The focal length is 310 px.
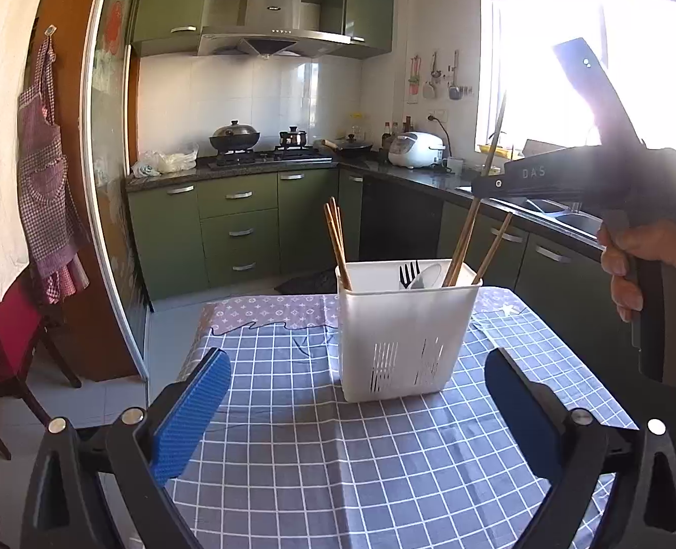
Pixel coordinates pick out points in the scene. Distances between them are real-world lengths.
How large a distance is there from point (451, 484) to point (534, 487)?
0.311 feet

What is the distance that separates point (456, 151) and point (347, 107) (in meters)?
1.064

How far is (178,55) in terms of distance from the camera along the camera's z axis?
1513 mm

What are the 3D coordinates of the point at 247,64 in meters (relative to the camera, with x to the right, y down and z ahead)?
(-0.673, -1.483, 1.775)

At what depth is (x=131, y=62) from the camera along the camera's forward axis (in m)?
1.285

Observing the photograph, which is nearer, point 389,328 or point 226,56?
point 389,328

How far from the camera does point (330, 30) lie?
1.710m

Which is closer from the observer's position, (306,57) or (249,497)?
(249,497)

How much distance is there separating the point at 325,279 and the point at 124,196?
139.5cm

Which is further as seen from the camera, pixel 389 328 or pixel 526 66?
pixel 526 66

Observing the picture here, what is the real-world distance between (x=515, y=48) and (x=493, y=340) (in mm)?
1728

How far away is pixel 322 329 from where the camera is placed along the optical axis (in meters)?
0.486

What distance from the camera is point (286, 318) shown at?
1.678ft

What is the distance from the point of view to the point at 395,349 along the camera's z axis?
31.2cm

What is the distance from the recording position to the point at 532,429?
0.227ft

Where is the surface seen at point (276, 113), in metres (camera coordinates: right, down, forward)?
(-0.468, -1.179, 2.037)

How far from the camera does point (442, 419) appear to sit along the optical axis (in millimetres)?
322

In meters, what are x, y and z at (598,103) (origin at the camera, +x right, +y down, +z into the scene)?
(0.143, -0.095, 0.105)

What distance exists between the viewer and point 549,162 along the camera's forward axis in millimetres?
131

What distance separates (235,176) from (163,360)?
1.060 meters

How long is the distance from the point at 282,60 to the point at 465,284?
7.520 ft

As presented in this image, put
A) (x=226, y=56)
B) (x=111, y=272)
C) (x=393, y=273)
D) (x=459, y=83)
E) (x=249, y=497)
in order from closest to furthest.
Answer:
(x=249, y=497)
(x=393, y=273)
(x=111, y=272)
(x=459, y=83)
(x=226, y=56)

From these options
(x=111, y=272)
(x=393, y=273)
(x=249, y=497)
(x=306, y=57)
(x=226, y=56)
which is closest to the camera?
(x=249, y=497)
